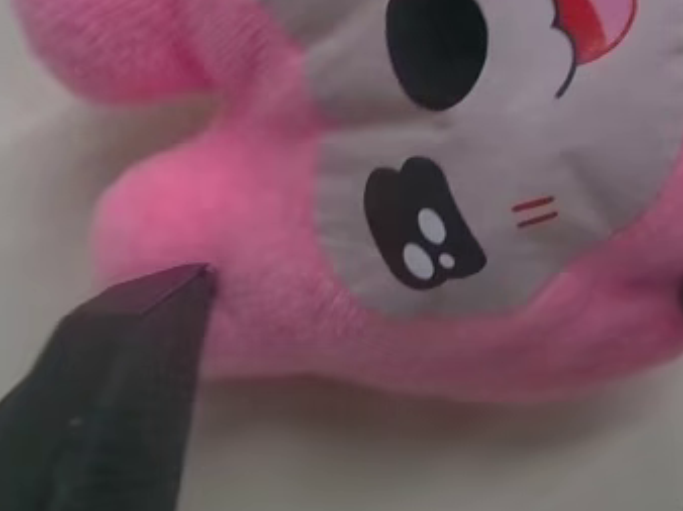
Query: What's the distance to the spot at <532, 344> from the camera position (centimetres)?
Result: Roughly 10.0 cm from the viewpoint.
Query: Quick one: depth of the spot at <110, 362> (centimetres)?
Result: The depth is 7.2 cm.
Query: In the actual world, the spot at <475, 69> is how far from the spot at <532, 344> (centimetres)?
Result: It's about 3.5 cm.
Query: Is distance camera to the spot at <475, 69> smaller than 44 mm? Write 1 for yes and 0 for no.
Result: 0
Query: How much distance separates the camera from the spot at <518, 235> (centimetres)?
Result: That's 9.3 cm.
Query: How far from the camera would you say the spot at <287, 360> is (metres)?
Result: It's 0.107 m away.
